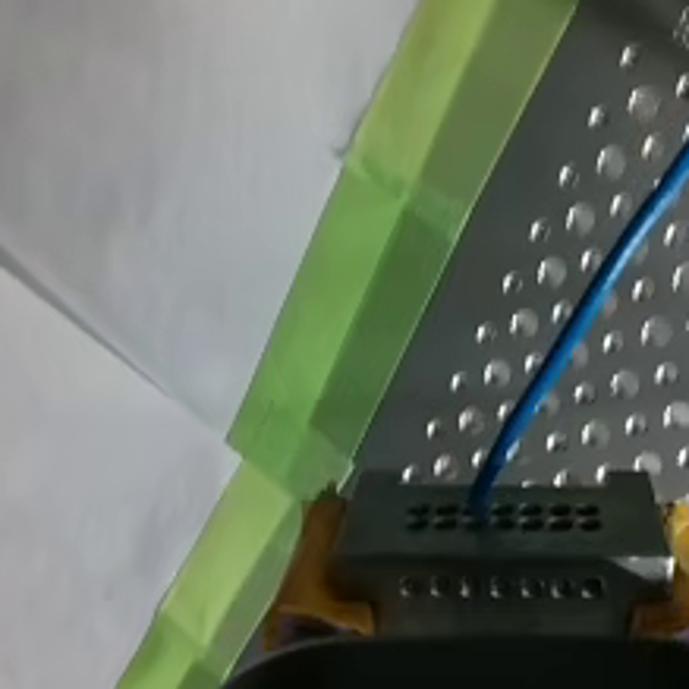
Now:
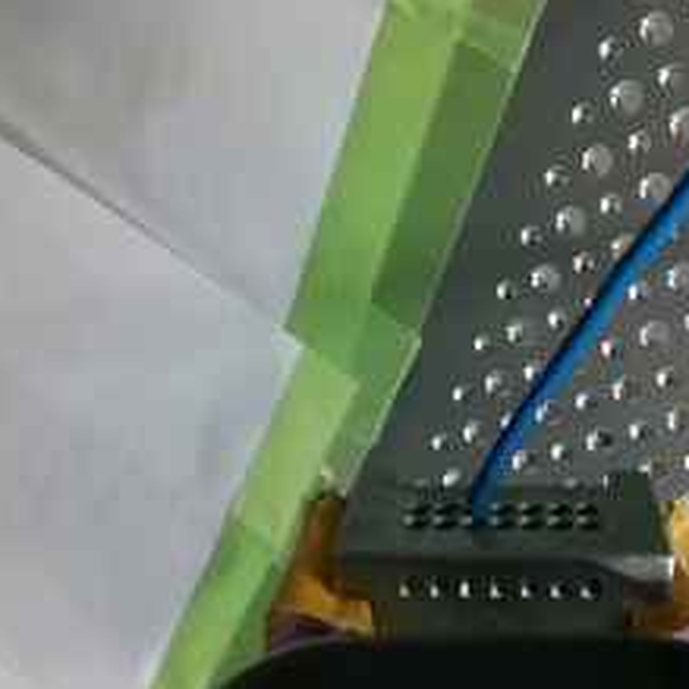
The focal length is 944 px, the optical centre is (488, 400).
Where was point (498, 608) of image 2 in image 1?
moved
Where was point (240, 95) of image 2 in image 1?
[200, 228]
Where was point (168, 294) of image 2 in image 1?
[117, 399]
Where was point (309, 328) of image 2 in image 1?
[249, 444]
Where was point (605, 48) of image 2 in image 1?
[532, 226]
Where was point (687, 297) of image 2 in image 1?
[594, 449]
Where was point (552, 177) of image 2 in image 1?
[480, 331]
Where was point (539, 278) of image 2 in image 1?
[464, 419]
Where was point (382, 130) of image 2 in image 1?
[329, 274]
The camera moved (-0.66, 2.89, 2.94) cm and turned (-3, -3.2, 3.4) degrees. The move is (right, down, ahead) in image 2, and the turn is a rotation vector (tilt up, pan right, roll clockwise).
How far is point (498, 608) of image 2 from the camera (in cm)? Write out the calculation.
Same point in image 1: it moved, so can't triangulate
Depth ~ 12.2 cm
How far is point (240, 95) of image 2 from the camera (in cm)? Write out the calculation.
Same point in image 1: (200, 228)
Lens distortion: small
With the camera's turn undone = (200, 228) rotated by (3, 3.2, -3.4) degrees = (243, 195)
Parallax in y = 195 - 95 = 100 px
Pixels from centre = 195 - 400 = -205 px
Depth = (focal length * move down - pixels from centre * move ahead) / parallax = (944 * 2.89 - (-205) * 2.94) / 100 = (2728.16 - (-602.7)) / 100 = 3330.86 / 100 = 33.3 cm
